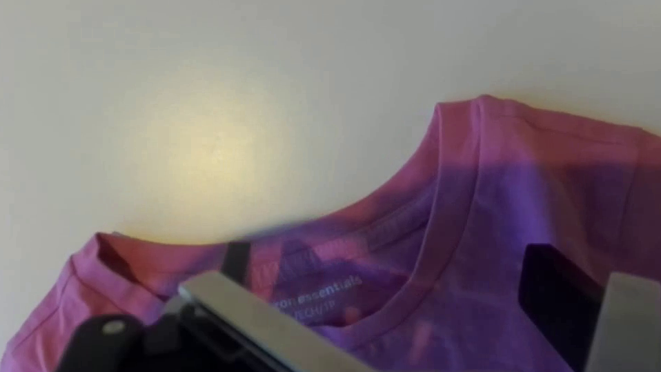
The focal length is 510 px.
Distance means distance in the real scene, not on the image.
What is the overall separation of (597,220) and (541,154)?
30 millimetres

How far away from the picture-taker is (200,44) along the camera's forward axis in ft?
0.642

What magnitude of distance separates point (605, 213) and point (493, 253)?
0.039m

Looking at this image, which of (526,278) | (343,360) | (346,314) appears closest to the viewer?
(343,360)

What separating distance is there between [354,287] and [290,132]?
0.206 feet

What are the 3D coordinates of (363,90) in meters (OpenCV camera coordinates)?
(0.012, -0.036, 0.191)

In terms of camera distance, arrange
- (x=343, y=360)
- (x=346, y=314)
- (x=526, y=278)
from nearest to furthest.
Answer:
(x=343, y=360)
(x=526, y=278)
(x=346, y=314)

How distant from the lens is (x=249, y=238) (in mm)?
195

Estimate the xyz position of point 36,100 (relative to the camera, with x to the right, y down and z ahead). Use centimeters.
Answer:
(-12.1, -3.5, 20.1)

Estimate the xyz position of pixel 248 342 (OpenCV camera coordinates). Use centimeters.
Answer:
(-1.5, 2.9, 9.3)

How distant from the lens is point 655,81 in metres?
0.183

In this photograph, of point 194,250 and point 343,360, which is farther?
point 194,250

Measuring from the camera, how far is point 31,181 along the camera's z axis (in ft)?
0.663

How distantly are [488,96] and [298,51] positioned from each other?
0.071m

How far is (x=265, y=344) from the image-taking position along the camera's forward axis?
0.294 feet

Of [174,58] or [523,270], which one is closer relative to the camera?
[523,270]

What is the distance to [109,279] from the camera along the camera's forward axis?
7.50 inches

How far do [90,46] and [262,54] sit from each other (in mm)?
71

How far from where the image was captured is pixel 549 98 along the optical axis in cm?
18.6

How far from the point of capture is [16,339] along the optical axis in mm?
200

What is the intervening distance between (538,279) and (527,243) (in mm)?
21

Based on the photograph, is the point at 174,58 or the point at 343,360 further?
the point at 174,58

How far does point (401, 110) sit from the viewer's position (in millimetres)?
190
